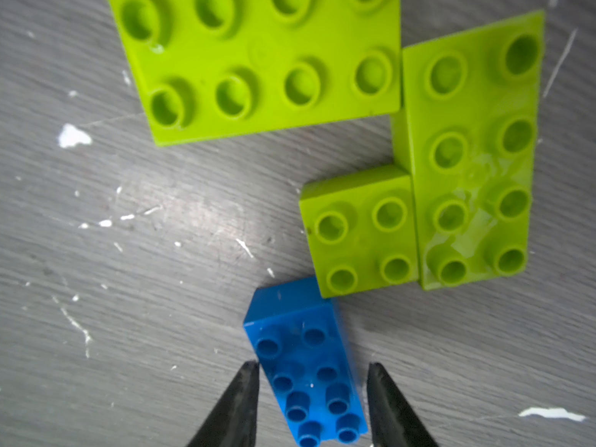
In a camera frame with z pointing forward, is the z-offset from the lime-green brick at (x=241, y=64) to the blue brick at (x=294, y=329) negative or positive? positive
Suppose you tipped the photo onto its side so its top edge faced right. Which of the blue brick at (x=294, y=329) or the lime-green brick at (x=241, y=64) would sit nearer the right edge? the lime-green brick
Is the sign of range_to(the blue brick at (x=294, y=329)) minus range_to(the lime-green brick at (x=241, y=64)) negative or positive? positive
